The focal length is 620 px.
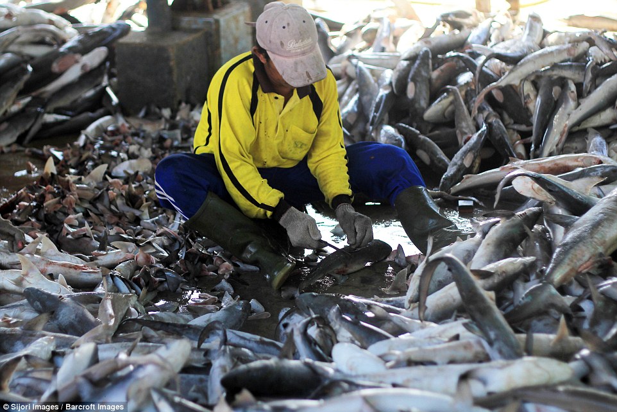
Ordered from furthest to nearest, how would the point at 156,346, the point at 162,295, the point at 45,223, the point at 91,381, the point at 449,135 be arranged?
the point at 449,135
the point at 45,223
the point at 162,295
the point at 156,346
the point at 91,381

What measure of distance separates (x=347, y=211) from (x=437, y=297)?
115 centimetres

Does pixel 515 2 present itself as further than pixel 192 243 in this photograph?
Yes

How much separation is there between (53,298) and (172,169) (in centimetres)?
101

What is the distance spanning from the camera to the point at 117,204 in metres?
4.40

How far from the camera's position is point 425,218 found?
344cm

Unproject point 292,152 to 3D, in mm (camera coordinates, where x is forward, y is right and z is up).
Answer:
(3637, -96, 315)

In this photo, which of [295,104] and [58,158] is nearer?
[295,104]

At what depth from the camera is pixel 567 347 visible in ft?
6.54

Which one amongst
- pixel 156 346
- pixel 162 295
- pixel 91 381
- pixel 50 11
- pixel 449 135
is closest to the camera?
pixel 91 381

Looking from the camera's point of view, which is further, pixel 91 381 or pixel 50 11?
pixel 50 11

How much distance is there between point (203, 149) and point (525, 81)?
2.90m

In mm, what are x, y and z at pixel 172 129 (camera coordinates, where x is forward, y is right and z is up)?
(6391, -1404, 793)

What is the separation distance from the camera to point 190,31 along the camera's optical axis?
23.0 ft

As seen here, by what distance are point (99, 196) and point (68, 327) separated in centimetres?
197

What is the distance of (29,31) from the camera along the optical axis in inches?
273

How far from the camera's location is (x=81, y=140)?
598 centimetres

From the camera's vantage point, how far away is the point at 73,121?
21.4 ft

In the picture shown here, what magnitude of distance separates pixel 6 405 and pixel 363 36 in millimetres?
7153

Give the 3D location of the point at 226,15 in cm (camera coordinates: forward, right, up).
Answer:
(714, -95, 220)

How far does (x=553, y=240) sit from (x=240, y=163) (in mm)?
1606

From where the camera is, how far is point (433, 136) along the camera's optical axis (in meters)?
5.25

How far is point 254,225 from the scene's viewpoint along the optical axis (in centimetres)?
342
